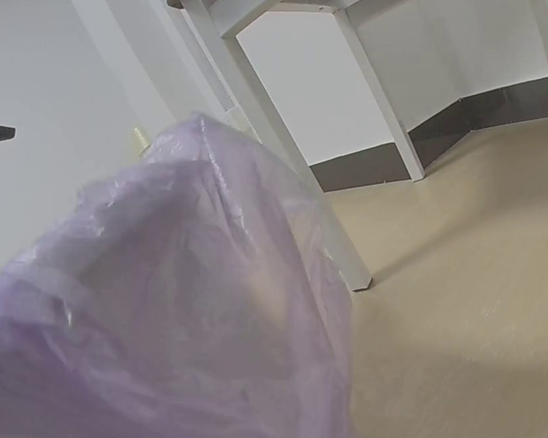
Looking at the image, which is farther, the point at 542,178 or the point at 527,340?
the point at 542,178

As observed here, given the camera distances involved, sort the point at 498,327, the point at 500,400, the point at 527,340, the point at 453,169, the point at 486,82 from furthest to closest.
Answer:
the point at 486,82 → the point at 453,169 → the point at 498,327 → the point at 527,340 → the point at 500,400

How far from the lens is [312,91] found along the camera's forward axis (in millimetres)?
861

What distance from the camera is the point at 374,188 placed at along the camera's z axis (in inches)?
32.61

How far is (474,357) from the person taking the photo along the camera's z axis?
24.1 cm

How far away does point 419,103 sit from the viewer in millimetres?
752

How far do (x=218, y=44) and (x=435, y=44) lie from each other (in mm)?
654

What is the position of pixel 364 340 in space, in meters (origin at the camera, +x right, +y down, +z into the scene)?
(0.096, 0.132, 0.356)

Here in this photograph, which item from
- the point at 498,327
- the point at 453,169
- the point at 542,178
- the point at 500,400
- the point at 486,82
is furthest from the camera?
the point at 486,82

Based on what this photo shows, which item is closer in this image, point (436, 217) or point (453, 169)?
point (436, 217)

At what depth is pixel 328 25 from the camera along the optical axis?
0.71 m

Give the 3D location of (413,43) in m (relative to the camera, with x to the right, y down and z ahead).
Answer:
(0.296, -0.430, 0.759)

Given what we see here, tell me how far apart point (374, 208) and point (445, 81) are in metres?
0.41

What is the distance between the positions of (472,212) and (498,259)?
146 mm

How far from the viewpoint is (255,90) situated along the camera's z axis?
400mm

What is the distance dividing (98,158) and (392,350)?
2.75m

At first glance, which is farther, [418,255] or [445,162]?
[445,162]

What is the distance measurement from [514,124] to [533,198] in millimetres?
425

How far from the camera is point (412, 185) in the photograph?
0.70 m

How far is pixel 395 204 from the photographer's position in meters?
0.66

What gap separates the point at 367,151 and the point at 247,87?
478mm

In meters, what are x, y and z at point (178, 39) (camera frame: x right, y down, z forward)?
(-0.360, -0.632, 1.243)

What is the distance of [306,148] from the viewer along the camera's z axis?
1007mm
